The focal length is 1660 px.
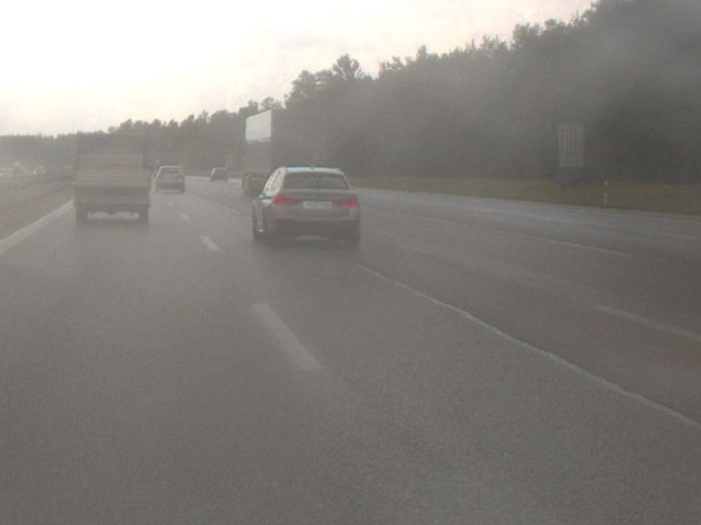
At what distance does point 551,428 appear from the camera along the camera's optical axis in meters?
10.0

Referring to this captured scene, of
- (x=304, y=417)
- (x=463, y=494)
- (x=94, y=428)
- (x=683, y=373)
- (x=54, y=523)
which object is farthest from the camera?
(x=683, y=373)

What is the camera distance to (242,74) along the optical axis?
247 ft

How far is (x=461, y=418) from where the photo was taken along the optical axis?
1017cm

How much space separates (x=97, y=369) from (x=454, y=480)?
15.0 feet

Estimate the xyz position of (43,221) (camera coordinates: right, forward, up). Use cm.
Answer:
(-787, 4220, 97)

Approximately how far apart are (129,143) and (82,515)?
3796cm

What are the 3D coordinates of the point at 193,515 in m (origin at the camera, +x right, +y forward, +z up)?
(-0.69, 7.26, -1.05)

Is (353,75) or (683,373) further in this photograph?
(353,75)

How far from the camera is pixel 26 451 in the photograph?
8684 mm

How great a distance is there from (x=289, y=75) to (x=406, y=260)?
150 ft

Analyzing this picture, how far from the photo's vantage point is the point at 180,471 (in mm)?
8240

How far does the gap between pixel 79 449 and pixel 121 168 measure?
35565mm

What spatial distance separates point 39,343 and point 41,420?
4306 millimetres

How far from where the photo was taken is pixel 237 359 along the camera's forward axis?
525 inches

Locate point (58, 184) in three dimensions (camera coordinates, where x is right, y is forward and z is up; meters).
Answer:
(-7.51, 42.31, 1.89)

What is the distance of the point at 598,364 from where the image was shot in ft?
44.4

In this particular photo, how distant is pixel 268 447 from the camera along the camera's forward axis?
8.87 metres

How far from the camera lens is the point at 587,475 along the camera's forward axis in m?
8.58

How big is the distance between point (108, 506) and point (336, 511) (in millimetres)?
992

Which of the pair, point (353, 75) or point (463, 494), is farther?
point (353, 75)

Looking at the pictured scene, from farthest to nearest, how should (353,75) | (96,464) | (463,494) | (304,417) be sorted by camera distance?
(353,75) → (304,417) → (96,464) → (463,494)
